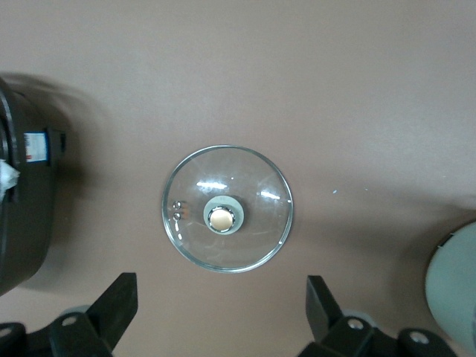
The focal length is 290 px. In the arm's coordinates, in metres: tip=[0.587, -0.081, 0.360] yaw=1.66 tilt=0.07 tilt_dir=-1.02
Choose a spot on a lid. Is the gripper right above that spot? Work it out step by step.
Lid: pixel (227, 201)
Where the gripper would land: (247, 191)
Offset right in the picture ≈ -0.034 m
Offset up in the picture ≈ -0.011 m
Picture right, in the arm's axes = (cos(yaw), sin(yaw)) = (cos(1.66), sin(1.66)) = (-0.089, 0.996)
Picture up, in the arm's axes = (-sin(yaw), cos(yaw)) = (-0.996, -0.089)
Move = offset right · picture right + offset up · picture up = -0.034 · (-0.089, 0.996) + (-0.011) · (-0.996, -0.089) = (0.014, -0.033) m
New position = tip + move = (0.587, -0.081) + (0.014, -0.033) = (0.601, -0.114) m
Distance to move = √(0.014² + (-0.033)²) = 0.036 m
Lined up (within 0.02 m)? 0.036 ≥ 0.02, so no
